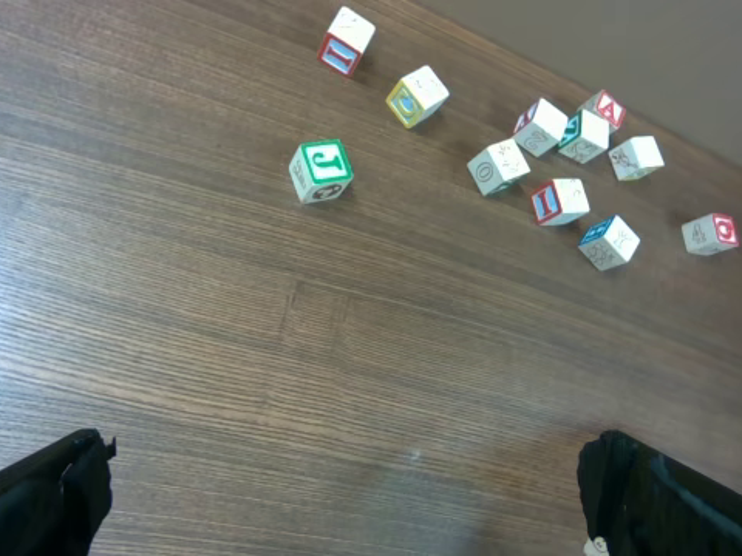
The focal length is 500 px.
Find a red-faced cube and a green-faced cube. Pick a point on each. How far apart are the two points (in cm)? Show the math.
Red-faced cube: pixel (351, 30), depth: about 36.5 cm
Green-faced cube: pixel (320, 170), depth: about 32.2 cm
Offset across the image: about 11.4 cm
Depth offset = 36.5 - 32.2 = 4.3 cm
Distance = sqrt(offset across the image^2 + depth offset^2) = sqrt(11.4^2 + 4.3^2) = 12.2 cm
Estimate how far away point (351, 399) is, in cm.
31.8
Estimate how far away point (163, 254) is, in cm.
30.1
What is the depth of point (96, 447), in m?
0.092
